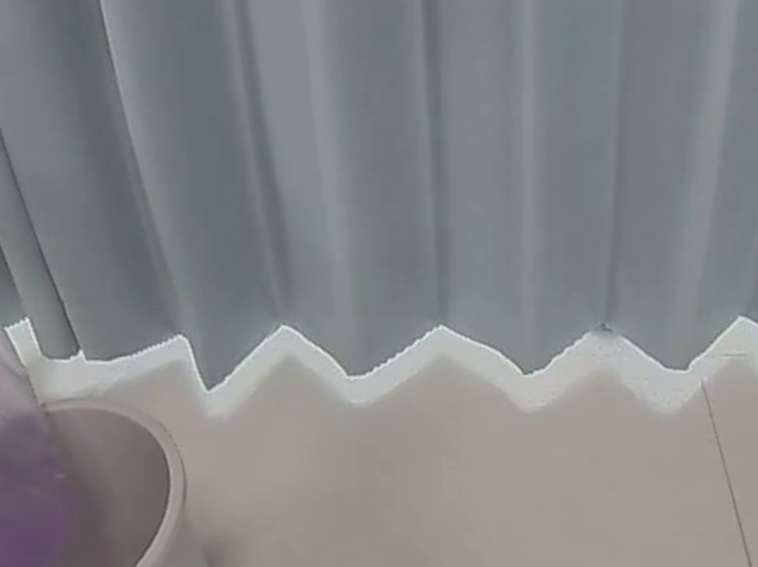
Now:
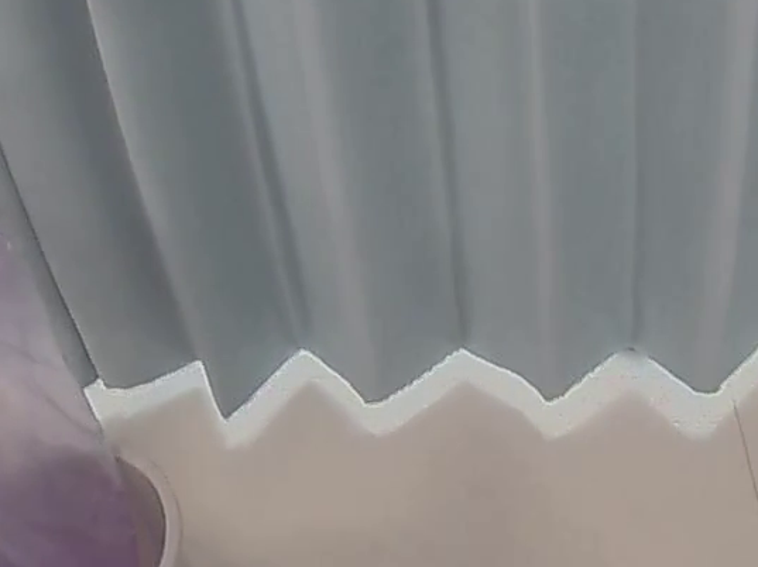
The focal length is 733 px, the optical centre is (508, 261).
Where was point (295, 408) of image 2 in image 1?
[276, 380]
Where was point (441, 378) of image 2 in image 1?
[420, 353]
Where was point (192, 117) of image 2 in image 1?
[189, 91]
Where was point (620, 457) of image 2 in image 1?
[594, 431]
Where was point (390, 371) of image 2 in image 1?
[371, 346]
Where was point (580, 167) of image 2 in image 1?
[564, 150]
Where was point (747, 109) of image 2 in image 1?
[724, 99]
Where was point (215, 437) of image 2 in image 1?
[197, 407]
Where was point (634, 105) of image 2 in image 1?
[616, 93]
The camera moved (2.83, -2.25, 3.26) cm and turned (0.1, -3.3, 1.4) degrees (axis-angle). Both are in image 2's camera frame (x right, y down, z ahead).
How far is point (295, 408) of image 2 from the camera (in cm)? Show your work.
Same point in image 1: (276, 380)
Lens distortion: small
Without the rotation = (276, 380) rotated by (-0.1, 3.3, -1.4) degrees = (325, 384)
Shift in x = 325 - 295 = 30 px
Pixels from centre = 325 - 508 = -183 px
Depth = (focal length * move right - pixels from centre * move ahead) / shift = (733 * 2.83 - (-183) * 3.26) / 30 = (2074.39 - (-596.58)) / 30 = 2670.97 / 30 = 89.0 cm
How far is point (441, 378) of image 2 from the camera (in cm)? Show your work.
Same point in image 1: (420, 353)
Lens distortion: small
Without the rotation = (420, 353) rotated by (-0.1, 3.3, -1.4) degrees = (465, 355)
Shift in x = 465 - 441 = 24 px
Pixels from centre = 465 - 508 = -43 px
Depth = (focal length * move right - pixels from centre * move ahead) / shift = (733 * 2.83 - (-43) * 3.26) / 24 = (2074.39 - (-140.18)) / 24 = 2214.57 / 24 = 92.3 cm
